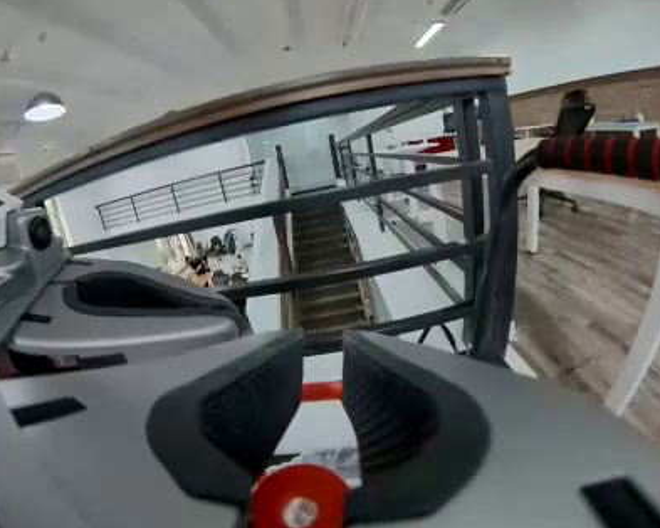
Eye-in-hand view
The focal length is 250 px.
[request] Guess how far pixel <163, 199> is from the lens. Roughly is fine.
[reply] 654 centimeters
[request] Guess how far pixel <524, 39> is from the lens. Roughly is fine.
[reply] 255 centimeters
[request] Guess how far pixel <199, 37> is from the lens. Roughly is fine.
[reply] 313 centimeters
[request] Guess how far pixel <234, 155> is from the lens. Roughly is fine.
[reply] 605 centimeters
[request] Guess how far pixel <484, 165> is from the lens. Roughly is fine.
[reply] 49 centimeters
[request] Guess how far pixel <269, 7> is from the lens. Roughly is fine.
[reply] 280 centimeters
